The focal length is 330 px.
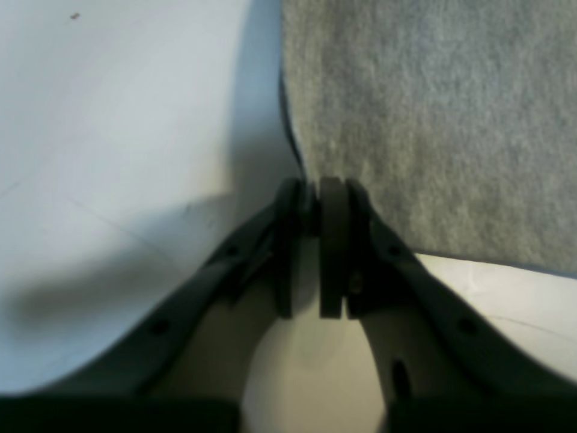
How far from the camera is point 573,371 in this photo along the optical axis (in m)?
0.120

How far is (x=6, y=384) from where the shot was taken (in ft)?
0.312

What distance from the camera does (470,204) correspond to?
5.06 inches

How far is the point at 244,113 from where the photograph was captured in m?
0.122

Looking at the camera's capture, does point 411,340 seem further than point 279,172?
No

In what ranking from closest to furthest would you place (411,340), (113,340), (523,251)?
1. (411,340)
2. (113,340)
3. (523,251)

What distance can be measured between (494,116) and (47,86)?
0.174 metres

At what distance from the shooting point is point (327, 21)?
0.137m

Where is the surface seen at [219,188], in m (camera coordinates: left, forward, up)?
(0.023, 0.115, 0.010)

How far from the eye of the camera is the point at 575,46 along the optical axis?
0.516 ft

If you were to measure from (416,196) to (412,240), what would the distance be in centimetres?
1.8

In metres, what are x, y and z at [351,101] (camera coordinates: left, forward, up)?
(-0.026, 0.130, 0.046)

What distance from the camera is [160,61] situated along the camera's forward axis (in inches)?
4.82

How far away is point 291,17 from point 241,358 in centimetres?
12.7

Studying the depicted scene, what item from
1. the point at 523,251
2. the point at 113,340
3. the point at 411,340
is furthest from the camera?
the point at 523,251

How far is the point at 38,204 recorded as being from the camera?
0.348 ft

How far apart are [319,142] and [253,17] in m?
0.057

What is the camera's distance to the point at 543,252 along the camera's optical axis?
0.129m

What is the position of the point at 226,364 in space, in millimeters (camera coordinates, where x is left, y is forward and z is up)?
(13, 73, -33)

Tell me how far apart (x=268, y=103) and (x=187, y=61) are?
1.28 inches

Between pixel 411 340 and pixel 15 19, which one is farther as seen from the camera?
pixel 15 19

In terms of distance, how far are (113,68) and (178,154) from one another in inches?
1.50

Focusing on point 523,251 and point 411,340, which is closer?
point 411,340
